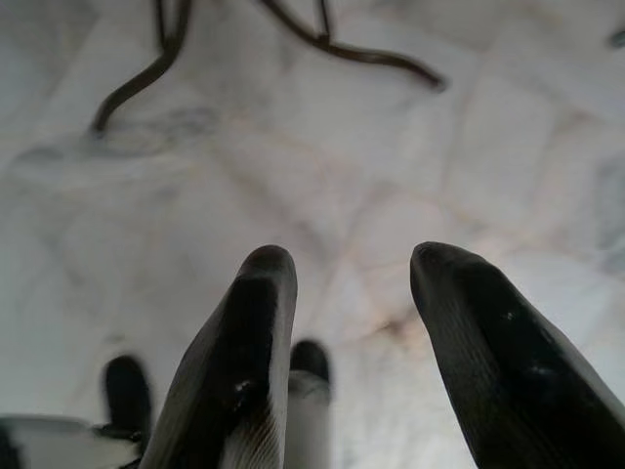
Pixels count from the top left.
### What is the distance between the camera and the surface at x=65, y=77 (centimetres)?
About 83.7 cm.

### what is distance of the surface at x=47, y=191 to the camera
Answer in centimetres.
About 79.2 cm.

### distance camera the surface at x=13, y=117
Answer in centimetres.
About 82.9 cm.

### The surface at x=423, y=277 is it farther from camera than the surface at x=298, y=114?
No.

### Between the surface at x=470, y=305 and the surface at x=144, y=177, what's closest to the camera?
The surface at x=470, y=305.

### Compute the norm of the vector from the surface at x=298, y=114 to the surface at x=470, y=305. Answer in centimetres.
About 75.7 cm.

